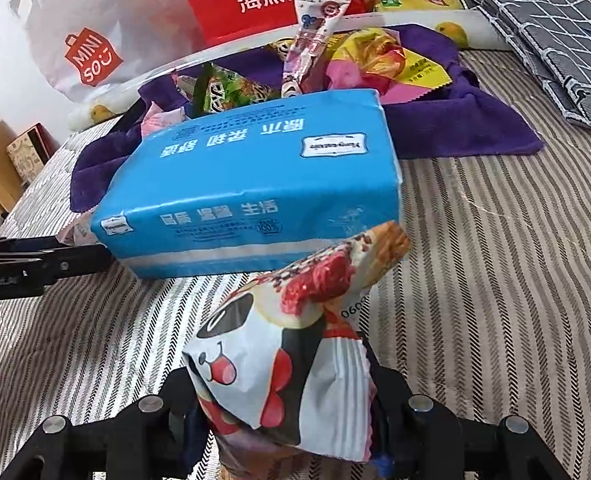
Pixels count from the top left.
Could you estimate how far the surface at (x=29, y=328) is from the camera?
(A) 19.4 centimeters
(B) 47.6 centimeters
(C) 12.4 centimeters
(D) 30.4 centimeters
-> A
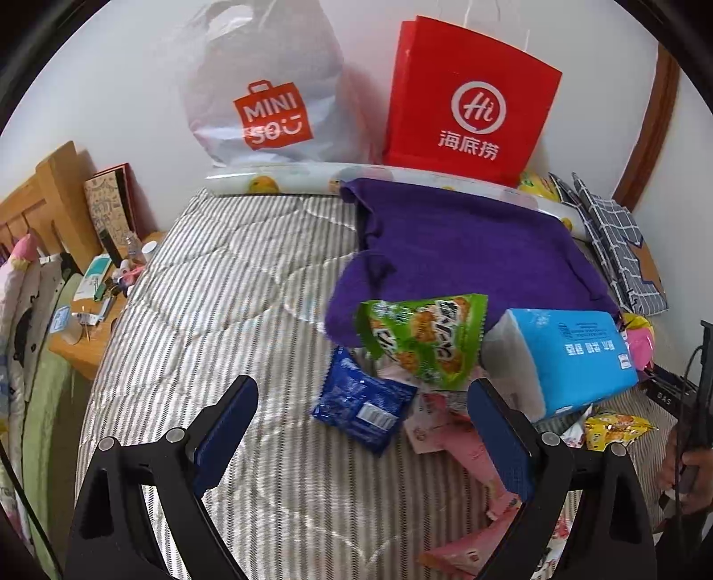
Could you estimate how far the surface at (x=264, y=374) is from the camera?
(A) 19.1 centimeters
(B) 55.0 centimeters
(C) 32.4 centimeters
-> A
